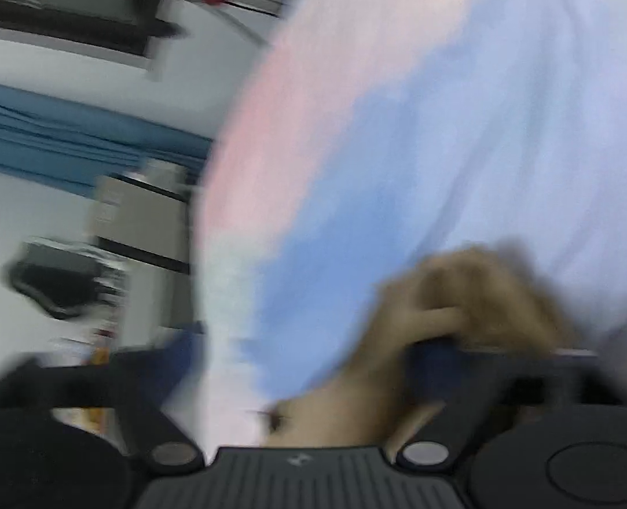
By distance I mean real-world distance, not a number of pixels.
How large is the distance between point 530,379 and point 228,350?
46.6cm

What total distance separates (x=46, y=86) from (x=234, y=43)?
903mm

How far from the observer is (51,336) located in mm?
1480

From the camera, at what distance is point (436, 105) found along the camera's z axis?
0.772 feet

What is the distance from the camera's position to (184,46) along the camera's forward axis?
1.559m

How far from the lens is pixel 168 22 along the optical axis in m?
1.457

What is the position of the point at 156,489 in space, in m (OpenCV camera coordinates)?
(-0.022, 0.033, 0.051)

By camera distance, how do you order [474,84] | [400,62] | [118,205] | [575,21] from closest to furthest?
[575,21], [474,84], [400,62], [118,205]

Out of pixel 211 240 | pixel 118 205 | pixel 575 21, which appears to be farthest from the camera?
pixel 118 205

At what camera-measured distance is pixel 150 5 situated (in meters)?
1.397

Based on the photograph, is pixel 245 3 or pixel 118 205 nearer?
pixel 245 3

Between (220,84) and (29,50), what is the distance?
0.906 meters

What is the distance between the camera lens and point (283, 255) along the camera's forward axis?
41.1 cm

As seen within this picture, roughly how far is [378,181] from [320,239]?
82 millimetres

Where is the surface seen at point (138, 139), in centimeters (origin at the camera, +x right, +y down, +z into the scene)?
(-80.9, -52.4, 182.0)

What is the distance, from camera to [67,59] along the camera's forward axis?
59.19 inches

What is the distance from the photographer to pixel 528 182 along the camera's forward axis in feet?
0.563

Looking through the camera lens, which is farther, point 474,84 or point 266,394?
point 266,394

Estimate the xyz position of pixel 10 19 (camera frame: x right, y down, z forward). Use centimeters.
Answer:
(-134.7, -102.9, 134.3)

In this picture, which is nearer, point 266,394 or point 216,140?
point 266,394

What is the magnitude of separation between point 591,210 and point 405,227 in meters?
0.122

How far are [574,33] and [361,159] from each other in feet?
0.596

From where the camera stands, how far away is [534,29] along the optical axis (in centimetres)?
17.0
